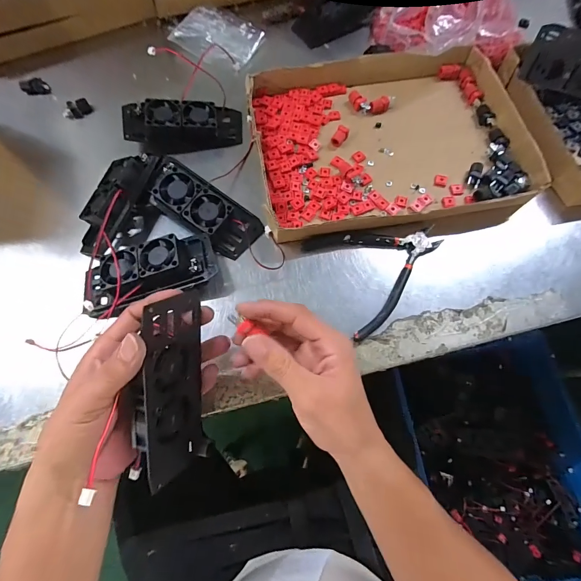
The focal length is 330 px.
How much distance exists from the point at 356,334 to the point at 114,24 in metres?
0.548

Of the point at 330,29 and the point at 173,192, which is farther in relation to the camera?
the point at 330,29

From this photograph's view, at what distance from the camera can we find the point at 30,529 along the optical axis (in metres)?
0.225

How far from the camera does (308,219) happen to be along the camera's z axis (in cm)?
37.5

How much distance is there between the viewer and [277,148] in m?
0.402

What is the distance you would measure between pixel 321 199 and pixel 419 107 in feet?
0.651

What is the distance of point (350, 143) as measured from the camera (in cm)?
41.5

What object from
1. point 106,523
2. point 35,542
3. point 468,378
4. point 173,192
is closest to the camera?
point 35,542

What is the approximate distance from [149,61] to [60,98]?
12.8 centimetres

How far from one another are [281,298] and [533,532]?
897 millimetres

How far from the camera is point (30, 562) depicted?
8.94 inches

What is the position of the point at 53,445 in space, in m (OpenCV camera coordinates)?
(-0.155, 0.102, 0.218)

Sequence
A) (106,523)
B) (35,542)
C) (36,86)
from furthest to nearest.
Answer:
(36,86), (106,523), (35,542)

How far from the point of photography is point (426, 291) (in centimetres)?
35.5

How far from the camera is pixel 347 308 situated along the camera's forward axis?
0.347 m

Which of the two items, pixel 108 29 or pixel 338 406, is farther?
pixel 108 29

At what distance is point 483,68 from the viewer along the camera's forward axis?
0.424m

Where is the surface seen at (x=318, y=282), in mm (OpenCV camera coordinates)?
(30, -9, 357)

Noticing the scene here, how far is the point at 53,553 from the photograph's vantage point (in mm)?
228

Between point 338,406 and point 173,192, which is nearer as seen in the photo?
point 338,406

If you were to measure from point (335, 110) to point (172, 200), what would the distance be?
24.1cm

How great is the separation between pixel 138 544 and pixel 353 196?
53.9 centimetres

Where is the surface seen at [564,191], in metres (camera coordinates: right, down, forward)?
(0.317, -0.114, 0.384)
